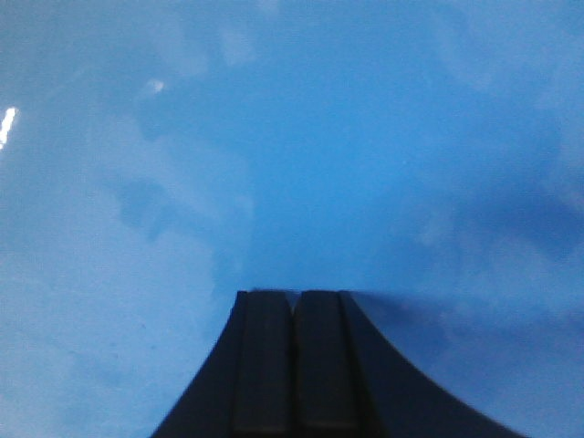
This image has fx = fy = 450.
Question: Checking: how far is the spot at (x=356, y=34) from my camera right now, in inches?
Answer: 3.9 inches

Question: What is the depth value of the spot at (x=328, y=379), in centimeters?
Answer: 8.0 centimeters

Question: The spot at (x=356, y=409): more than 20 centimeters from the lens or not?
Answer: No

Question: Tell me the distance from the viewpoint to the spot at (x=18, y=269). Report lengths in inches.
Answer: 4.6 inches

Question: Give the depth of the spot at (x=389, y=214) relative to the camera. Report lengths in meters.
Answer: 0.110 meters

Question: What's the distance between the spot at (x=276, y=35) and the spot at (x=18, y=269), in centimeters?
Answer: 8.7 centimeters

